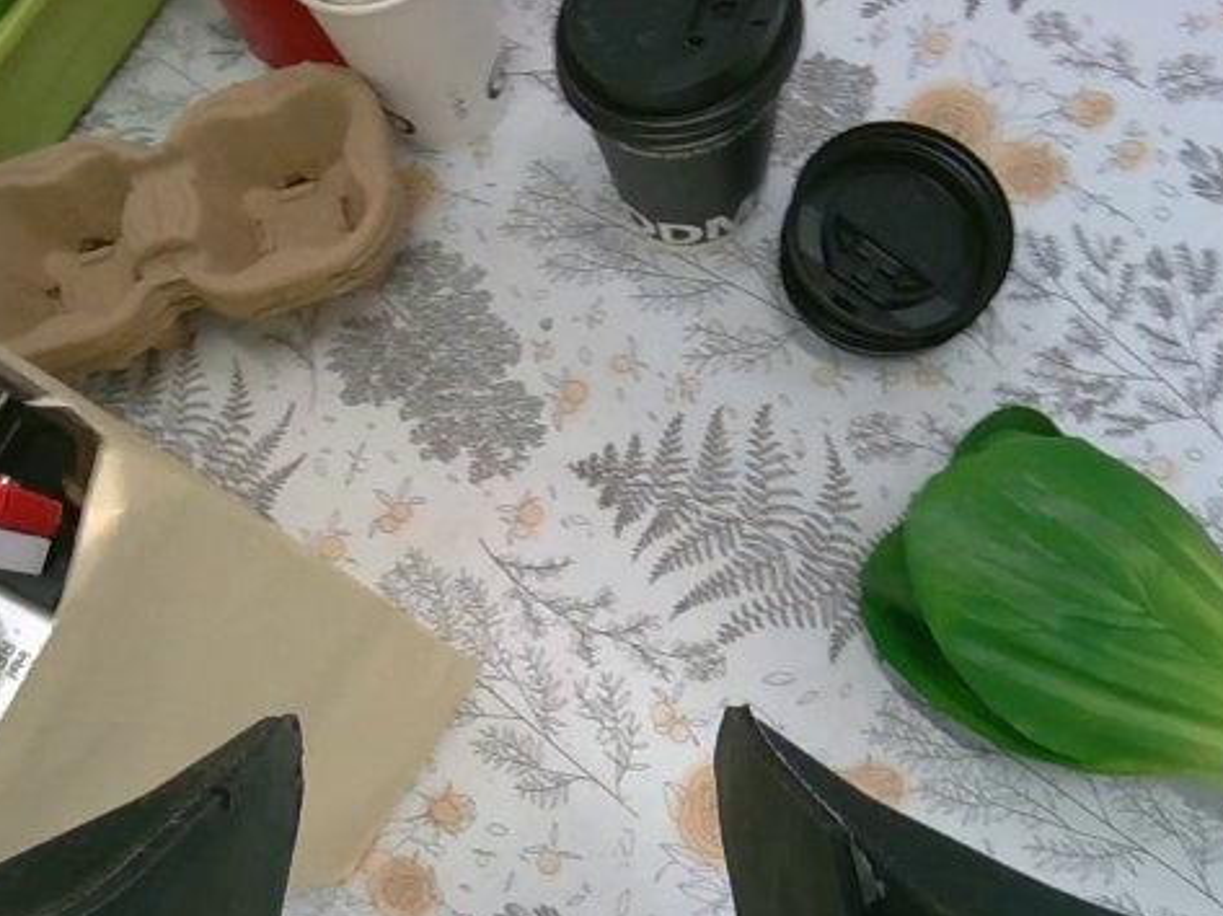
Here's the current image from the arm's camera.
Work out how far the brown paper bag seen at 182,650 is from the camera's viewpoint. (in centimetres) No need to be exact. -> 23
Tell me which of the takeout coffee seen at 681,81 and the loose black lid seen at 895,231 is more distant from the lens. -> loose black lid
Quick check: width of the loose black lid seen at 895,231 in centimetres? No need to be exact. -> 9
